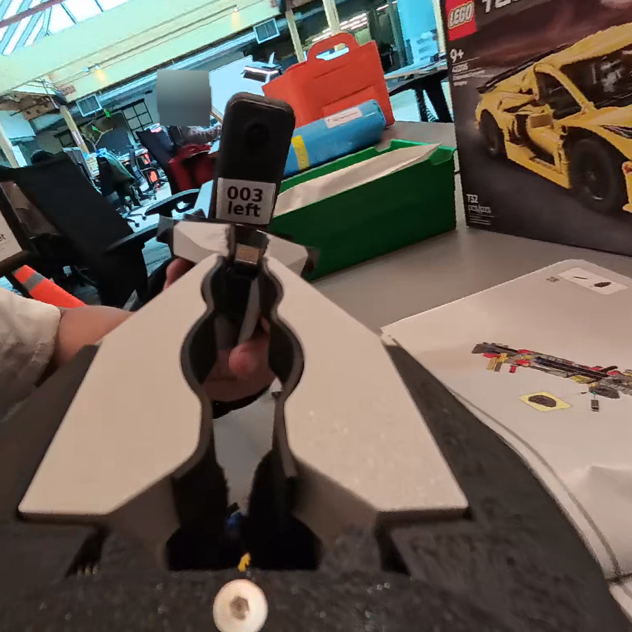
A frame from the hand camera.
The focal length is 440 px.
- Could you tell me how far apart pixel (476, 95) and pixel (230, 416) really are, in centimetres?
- They're about 42.1 centimetres apart.
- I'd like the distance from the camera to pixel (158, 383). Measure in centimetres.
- About 8.2 centimetres from the camera.
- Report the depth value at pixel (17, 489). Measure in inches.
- Around 2.4 inches.
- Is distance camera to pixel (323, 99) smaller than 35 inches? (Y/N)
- N.
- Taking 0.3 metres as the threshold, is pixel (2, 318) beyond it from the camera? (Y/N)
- Y.
